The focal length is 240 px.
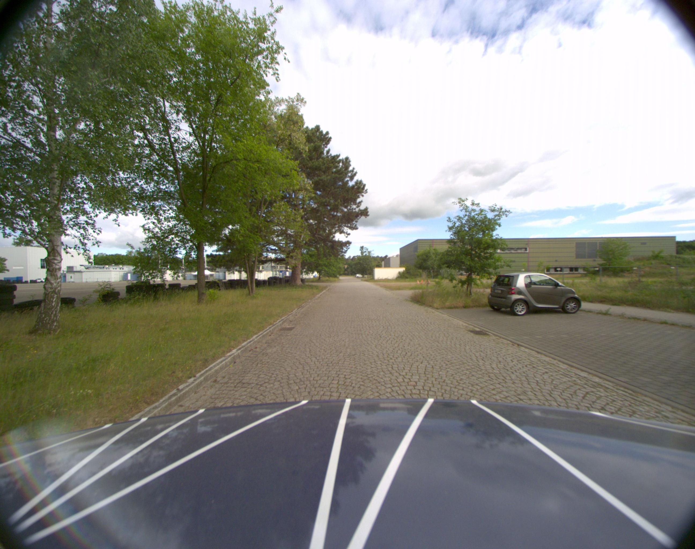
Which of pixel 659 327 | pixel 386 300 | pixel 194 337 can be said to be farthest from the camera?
pixel 386 300

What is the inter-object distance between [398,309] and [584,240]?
79.8 m

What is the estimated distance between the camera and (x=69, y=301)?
15826mm

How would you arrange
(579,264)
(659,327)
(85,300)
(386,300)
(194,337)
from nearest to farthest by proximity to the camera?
(194,337) < (659,327) < (85,300) < (386,300) < (579,264)

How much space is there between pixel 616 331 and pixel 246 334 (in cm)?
1016

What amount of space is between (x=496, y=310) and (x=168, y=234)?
14.3m

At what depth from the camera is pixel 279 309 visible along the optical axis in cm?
1043

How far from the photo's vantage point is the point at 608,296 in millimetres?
12009

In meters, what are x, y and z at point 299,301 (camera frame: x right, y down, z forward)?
(-2.73, 1.35, 13.47)

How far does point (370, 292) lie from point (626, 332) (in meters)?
15.9

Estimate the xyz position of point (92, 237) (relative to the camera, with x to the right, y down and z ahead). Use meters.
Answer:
(-8.38, -1.28, 7.97)

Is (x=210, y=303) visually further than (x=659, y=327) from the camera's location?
Yes

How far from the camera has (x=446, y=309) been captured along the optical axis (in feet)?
37.1

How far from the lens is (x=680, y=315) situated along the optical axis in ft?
27.3

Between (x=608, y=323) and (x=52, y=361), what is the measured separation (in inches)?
529

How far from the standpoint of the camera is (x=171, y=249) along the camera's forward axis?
10956 mm

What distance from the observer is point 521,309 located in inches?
345

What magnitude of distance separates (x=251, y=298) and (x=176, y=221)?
5552mm

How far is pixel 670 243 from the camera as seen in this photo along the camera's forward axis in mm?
63872

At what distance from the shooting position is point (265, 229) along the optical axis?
15.0 meters

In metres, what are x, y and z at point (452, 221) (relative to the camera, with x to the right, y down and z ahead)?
(5.62, -3.04, 13.27)

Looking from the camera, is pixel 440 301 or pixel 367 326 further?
pixel 440 301

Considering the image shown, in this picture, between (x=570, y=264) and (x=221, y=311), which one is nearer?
(x=221, y=311)
